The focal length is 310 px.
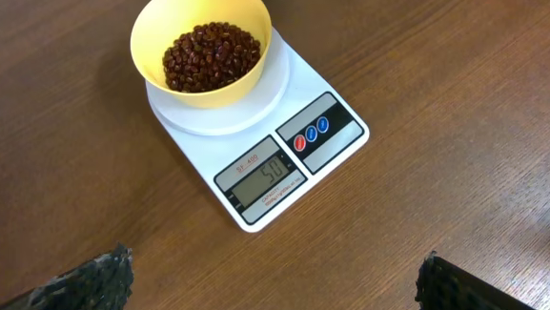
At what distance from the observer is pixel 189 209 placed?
0.297 m

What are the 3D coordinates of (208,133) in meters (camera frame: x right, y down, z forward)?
(-0.061, -0.020, 0.287)

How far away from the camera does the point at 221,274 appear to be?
10.82 inches

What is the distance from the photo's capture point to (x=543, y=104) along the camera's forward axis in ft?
1.025

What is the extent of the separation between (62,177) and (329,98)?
282mm

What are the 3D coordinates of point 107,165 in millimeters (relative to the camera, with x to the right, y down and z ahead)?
(-172, 11, 318)

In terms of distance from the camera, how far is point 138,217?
297 millimetres

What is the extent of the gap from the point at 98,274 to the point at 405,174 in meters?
0.277

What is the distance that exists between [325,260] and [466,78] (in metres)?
0.245

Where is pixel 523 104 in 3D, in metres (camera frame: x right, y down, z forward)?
(0.258, -0.052, 0.314)

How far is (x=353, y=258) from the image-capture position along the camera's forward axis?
0.273m

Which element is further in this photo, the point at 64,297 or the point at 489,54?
the point at 489,54

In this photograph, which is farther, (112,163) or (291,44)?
(291,44)

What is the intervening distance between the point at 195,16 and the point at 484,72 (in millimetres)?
308

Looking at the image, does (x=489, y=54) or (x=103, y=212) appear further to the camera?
(x=489, y=54)

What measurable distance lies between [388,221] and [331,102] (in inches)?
4.92

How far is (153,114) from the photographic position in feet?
1.099

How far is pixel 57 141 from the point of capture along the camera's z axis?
0.331m

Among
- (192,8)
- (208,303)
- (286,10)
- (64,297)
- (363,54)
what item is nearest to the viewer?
(64,297)

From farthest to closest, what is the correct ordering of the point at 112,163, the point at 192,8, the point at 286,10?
1. the point at 286,10
2. the point at 112,163
3. the point at 192,8

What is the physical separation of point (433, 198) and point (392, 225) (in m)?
0.048

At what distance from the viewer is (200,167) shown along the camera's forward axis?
0.940 ft

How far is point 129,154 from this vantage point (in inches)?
12.63
